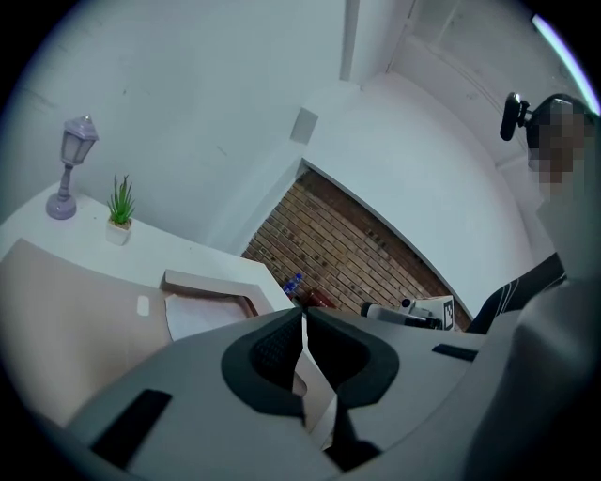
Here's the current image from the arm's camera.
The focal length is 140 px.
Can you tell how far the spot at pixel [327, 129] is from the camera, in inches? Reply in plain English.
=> The distance from the camera to the spot at pixel [327, 129] is 33.7 inches.
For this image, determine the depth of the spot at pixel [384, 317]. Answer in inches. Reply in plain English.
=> Relative to the camera, the spot at pixel [384, 317] sits at a depth of 6.3 inches.
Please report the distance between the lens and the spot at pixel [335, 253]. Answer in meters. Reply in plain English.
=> The distance between the lens and the spot at pixel [335, 253] is 1.009 meters.
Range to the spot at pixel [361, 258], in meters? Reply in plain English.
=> The spot at pixel [361, 258] has a depth from the camera of 0.990 meters.
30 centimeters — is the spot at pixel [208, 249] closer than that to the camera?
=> No.
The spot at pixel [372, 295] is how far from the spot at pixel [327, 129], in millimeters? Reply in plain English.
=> The spot at pixel [327, 129] and the spot at pixel [372, 295] are 1275 millimeters apart.
